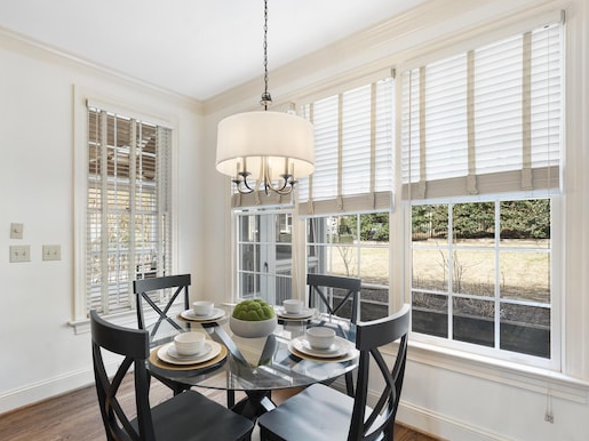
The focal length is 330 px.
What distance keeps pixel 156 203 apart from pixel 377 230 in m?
2.15

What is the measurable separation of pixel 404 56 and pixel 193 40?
1532 millimetres

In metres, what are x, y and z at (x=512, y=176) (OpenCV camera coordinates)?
(1.20, -0.24, 1.91)

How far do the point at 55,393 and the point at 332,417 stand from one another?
2277 millimetres

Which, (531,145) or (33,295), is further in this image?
(33,295)

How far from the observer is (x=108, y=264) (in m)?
2.76

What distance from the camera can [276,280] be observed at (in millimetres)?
3082

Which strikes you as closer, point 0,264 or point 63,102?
point 0,264

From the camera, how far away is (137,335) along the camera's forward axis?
98 centimetres

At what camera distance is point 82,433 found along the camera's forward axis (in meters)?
1.97

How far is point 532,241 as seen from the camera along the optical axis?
6.55 feet

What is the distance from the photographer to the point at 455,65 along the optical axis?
2131 millimetres

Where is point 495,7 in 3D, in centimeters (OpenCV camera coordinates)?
(114, -122, 200)

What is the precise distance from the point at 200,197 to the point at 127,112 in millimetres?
1094

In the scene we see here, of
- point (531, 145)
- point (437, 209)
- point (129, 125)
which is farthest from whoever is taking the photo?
point (129, 125)

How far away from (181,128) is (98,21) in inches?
51.3

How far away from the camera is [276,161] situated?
1899 millimetres

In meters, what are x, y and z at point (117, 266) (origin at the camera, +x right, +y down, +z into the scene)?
(-1.62, 0.42, 2.83)

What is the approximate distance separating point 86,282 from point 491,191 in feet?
9.93

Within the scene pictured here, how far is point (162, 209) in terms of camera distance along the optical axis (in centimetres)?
323

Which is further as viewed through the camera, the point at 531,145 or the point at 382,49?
the point at 382,49

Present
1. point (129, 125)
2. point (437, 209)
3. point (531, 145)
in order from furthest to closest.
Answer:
point (129, 125)
point (437, 209)
point (531, 145)

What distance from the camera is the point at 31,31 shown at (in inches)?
87.5
